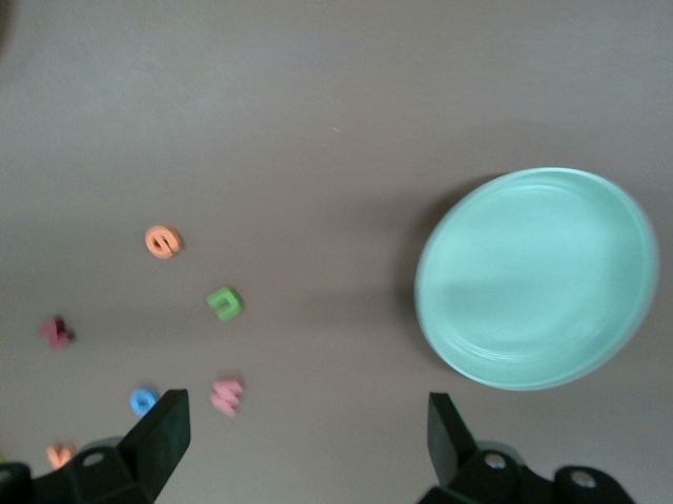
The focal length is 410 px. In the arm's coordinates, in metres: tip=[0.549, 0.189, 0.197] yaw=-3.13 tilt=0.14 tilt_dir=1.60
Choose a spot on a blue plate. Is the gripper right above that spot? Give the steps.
Blue plate: pixel (536, 275)
Going straight down, the gripper lands at: (323, 263)
Gap right in the image ≈ 0.188 m
Gap up in the image ≈ -0.012 m
Image right, in the arm's axes = (cos(yaw), sin(yaw)) = (cos(-3.13), sin(-3.13)) = (-1.000, -0.012)
Image up, in the arm's axes = (-sin(yaw), cos(yaw)) = (0.012, -1.000)
Move = gap right · image right + gap up · image up = 0.188 · (-1.000, -0.012) + (-0.012) · (0.012, -1.000) = (-0.188, 0.010) m
Goal = tip + move = (0.549, 0.189) + (-0.188, 0.010) = (0.361, 0.199) m
Length of the move = √((-0.188)² + 0.010²) = 0.188 m
Lined up (within 0.02 m)? 0.188 ≥ 0.02, so no
